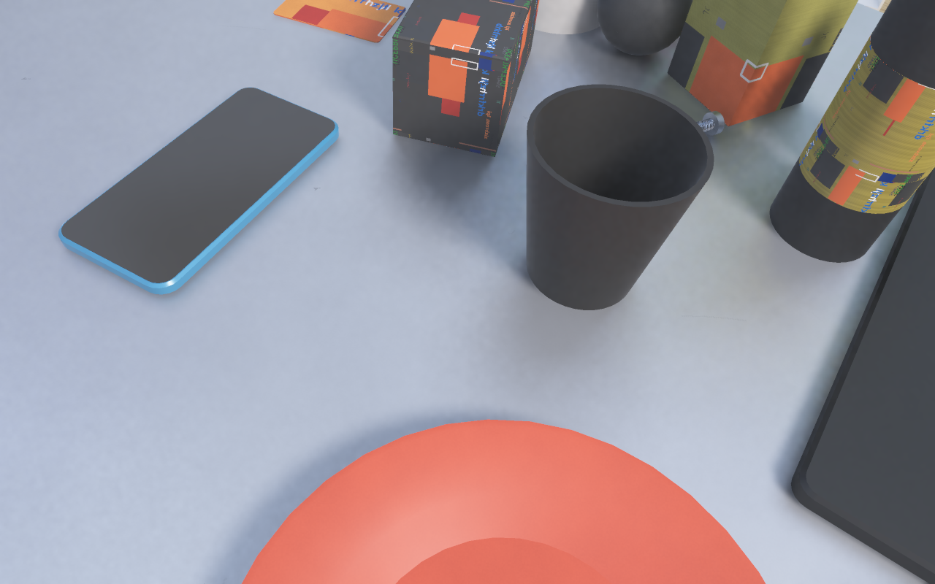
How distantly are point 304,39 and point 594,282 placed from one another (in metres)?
0.298

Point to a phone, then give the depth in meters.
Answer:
(199, 190), 0.382 meters

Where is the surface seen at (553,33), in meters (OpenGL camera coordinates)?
(0.066, 0.198, -0.526)

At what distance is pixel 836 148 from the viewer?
0.356 meters

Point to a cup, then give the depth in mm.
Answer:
(611, 162), 362 mm

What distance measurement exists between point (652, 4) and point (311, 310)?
31.1 centimetres

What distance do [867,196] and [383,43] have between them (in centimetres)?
33.1

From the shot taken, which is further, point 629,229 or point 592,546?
point 629,229

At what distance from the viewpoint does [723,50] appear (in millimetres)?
452

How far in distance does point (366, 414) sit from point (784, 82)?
0.357 m

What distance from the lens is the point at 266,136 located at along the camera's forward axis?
1.359 feet

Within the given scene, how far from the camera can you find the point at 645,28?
475 millimetres

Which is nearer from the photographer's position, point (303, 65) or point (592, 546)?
point (592, 546)

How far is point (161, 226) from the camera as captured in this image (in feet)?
1.192

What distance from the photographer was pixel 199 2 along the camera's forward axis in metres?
0.515

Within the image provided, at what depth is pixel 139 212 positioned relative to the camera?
36.8 cm

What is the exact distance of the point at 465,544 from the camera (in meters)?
0.277

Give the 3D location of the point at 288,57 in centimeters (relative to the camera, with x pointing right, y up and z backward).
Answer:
(-12.5, 16.4, -48.1)

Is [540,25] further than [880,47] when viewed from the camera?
Yes
